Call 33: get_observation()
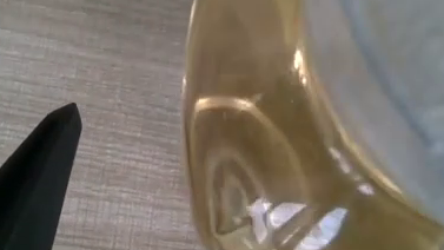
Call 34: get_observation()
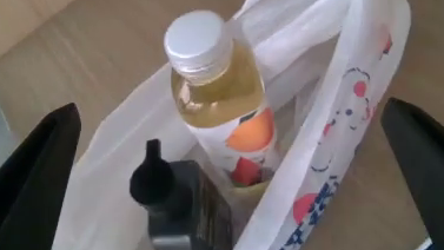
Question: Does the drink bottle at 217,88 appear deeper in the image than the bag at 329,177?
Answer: no

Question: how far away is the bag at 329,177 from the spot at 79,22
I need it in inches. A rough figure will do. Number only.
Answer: 18

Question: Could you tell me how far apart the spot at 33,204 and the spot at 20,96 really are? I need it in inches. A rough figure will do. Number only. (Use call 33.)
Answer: 5

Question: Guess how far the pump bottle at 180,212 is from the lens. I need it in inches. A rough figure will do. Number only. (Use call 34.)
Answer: 10

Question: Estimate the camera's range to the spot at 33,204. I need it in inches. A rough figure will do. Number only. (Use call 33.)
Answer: 3

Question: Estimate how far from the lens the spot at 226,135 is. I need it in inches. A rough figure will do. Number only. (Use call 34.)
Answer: 10

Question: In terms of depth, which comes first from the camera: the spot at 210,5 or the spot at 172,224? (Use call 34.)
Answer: spot at 172,224

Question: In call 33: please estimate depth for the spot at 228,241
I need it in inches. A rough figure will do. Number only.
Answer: 7

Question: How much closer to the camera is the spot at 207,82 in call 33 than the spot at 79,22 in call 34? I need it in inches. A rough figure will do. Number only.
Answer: 15

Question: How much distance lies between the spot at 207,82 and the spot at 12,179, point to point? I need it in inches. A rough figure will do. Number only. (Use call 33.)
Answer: 5

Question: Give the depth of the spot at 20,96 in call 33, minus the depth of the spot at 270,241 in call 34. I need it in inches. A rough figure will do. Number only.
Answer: -2

